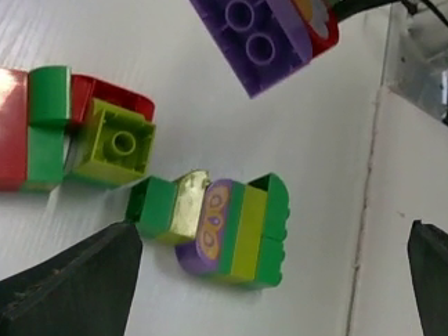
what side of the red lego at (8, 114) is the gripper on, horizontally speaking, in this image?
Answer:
right
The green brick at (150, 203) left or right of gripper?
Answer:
left
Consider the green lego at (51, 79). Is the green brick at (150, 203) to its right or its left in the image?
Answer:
right
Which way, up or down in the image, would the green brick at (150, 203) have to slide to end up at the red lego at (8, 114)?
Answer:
up
